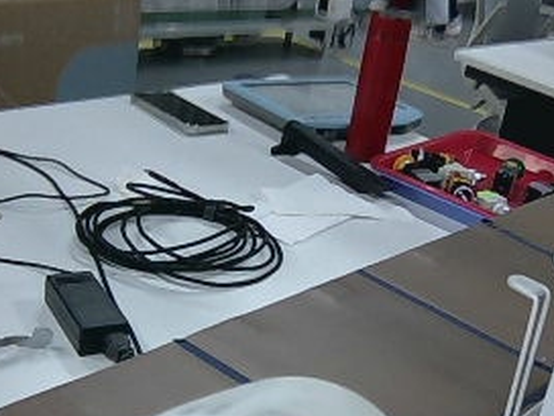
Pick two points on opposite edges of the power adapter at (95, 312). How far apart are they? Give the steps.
Actual size ≈ 5.2 cm
Endpoints: (66, 332), (113, 301)
Apparent size = sqrt((113 - 66)^2 + (332 - 301)^2) = 56 px
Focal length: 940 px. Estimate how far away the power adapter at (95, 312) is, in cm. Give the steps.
Distance from the camera = focal length * actual size / apparent size = 940 * 5.2 / 56 = 87.3 cm
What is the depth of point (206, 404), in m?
0.184
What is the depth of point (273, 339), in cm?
80.3
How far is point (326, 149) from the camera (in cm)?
137.8
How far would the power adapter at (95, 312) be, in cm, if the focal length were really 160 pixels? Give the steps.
Distance from the camera = focal length * actual size / apparent size = 160 * 5.2 / 56 = 14.9 cm
